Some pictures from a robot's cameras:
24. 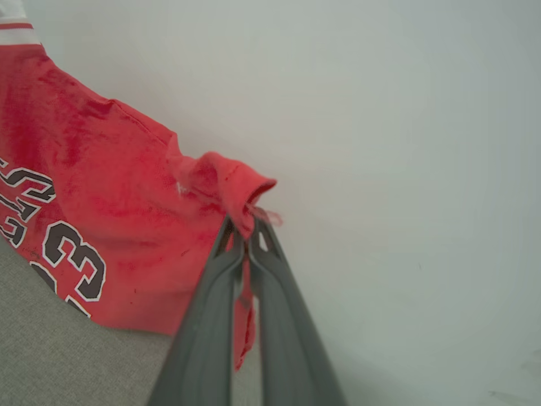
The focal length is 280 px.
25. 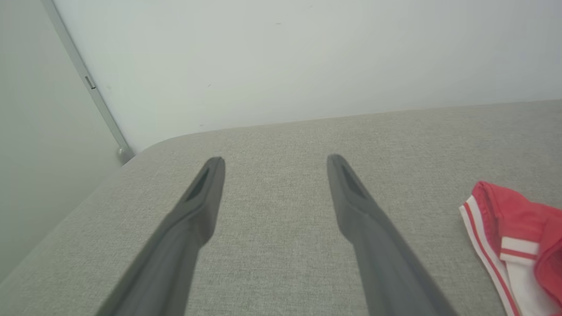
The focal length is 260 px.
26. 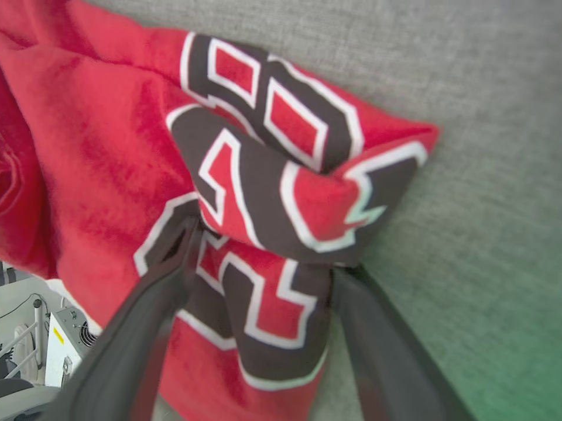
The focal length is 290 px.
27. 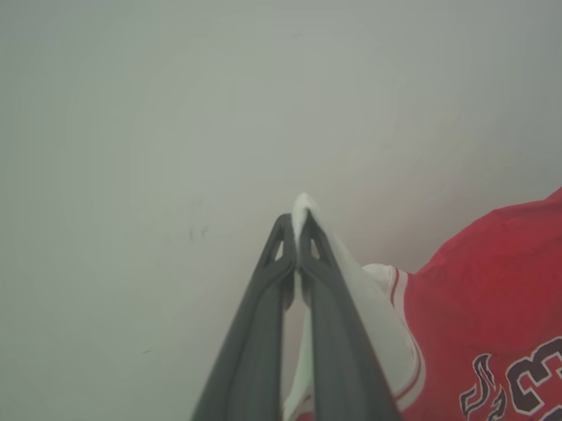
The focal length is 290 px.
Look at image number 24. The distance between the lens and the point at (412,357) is 40cm.
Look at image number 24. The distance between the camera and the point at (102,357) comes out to 23cm.
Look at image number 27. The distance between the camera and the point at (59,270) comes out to 29cm.
